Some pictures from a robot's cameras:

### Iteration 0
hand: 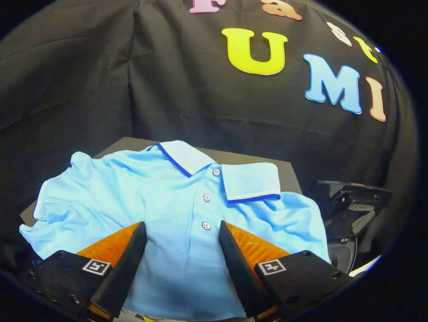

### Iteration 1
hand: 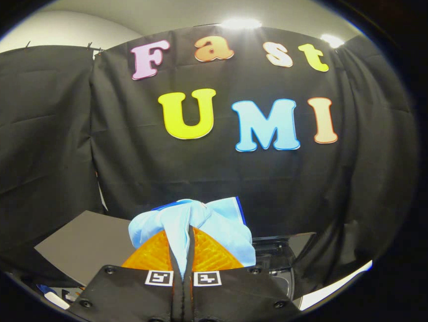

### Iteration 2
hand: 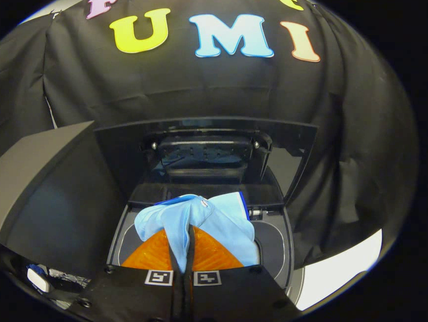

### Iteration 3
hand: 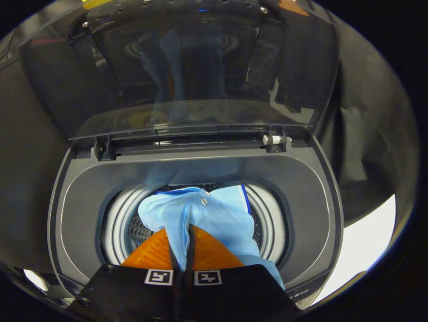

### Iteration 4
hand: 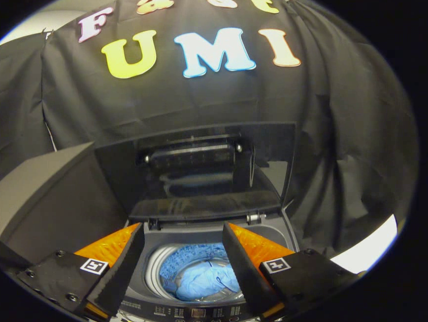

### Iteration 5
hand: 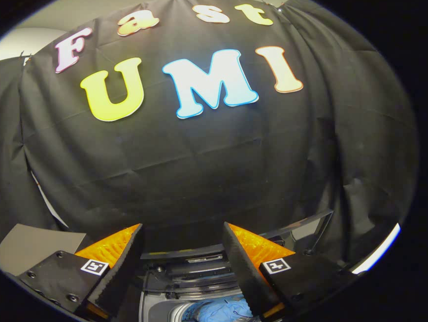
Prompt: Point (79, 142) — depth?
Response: 22.2 inches

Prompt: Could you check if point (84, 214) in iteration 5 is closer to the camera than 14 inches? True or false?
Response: false

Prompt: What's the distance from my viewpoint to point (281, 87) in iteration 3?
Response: 6.3 inches

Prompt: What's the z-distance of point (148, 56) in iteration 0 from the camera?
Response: 22.3 inches

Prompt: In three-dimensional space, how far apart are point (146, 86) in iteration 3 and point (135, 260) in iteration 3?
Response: 7.1 inches

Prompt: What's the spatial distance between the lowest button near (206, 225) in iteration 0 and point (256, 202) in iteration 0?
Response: 2.4 inches

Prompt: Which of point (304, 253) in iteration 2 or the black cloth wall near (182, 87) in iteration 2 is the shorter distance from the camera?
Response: the black cloth wall near (182, 87) in iteration 2

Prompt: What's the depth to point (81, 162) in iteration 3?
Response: 7.4 inches

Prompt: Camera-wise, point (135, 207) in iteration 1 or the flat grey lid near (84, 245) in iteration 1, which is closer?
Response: the flat grey lid near (84, 245) in iteration 1

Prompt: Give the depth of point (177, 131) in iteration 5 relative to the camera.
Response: 25.9 inches

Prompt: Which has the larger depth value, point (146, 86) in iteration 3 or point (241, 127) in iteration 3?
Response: point (241, 127) in iteration 3

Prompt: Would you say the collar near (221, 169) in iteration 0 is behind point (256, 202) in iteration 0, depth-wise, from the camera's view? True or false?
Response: true

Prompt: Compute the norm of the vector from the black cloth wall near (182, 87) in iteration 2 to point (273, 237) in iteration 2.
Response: 29.0 inches

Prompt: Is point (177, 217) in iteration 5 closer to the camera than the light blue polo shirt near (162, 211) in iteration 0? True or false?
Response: false

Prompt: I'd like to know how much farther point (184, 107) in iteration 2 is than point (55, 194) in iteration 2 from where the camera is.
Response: 22.8 inches

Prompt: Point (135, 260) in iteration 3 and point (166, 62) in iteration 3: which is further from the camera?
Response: point (166, 62) in iteration 3

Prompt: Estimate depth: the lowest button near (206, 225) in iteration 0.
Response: 5.7 inches

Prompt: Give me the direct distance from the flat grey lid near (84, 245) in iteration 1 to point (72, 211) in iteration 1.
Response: 24.0 inches

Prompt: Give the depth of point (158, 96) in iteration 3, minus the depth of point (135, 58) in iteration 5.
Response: -14.5 inches

